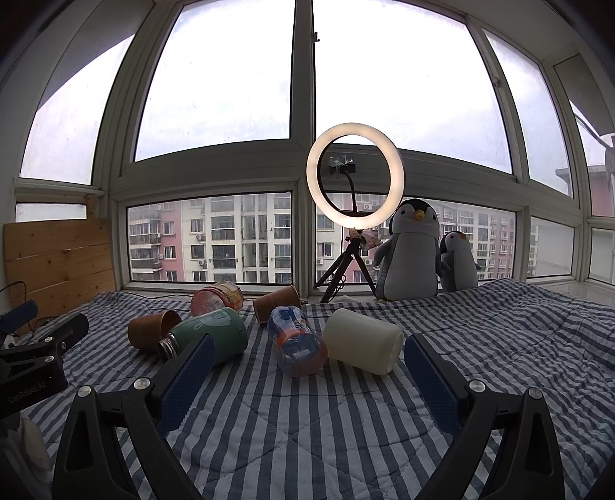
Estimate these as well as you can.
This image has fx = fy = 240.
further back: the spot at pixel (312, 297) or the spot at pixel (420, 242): The spot at pixel (312, 297).
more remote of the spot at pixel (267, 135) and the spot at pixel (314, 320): The spot at pixel (267, 135).
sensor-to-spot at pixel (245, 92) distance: 60.1 cm.
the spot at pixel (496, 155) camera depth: 65.6 cm.
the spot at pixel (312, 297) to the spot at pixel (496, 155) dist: 93.2 cm.
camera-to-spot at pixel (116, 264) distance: 66.4 cm.
